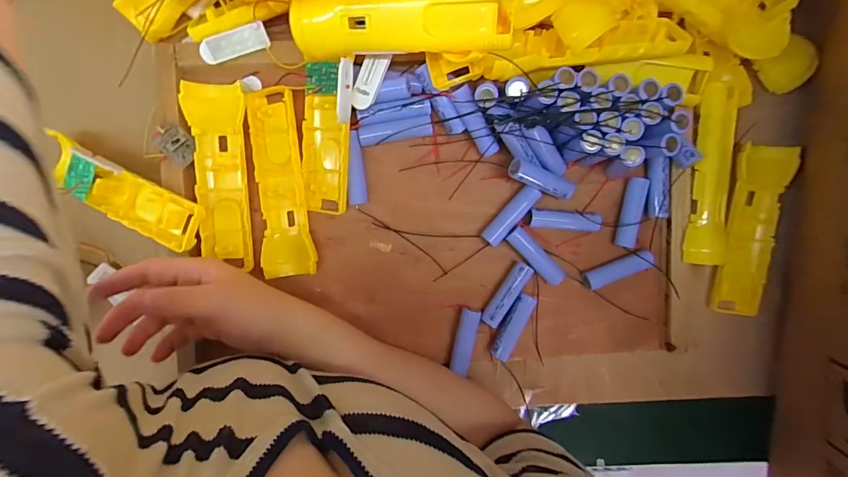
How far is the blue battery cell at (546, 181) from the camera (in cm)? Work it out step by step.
Endpoints: (509, 165), (573, 193)
Actual size ≈ 6.3 cm
Size in pixels = √((573 − 509)² + (193 − 165)²) = 70 px
Focal length ≈ 420 px
Distance from the camera = focal length × actual size ÷ size in pixels = 420 × 6.3 ÷ 70 = 37.8 cm
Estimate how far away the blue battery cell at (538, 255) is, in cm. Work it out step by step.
Endpoints: (511, 231), (561, 283)
Actual size ≈ 6.7 cm
Size in pixels = √((561 − 511)² + (283 − 231)²) = 72 px
Distance from the camera = focal length × actual size ÷ size in pixels = 420 × 6.7 ÷ 72 = 39.1 cm
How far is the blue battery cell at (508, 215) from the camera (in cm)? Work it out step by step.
Endpoints: (535, 188), (487, 242)
Actual size ≈ 6.7 cm
Size in pixels = √((535 − 487)² + (242 − 188)²) = 72 px
Distance from the camera = focal length × actual size ÷ size in pixels = 420 × 6.7 ÷ 72 = 39.1 cm
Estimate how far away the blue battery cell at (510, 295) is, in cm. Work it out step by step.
Endpoints: (527, 264), (486, 324)
Actual size ≈ 6.8 cm
Size in pixels = √((527 − 486)² + (324 − 264)²) = 73 px
Distance from the camera = focal length × actual size ÷ size in pixels = 420 × 6.8 ÷ 73 = 39.1 cm
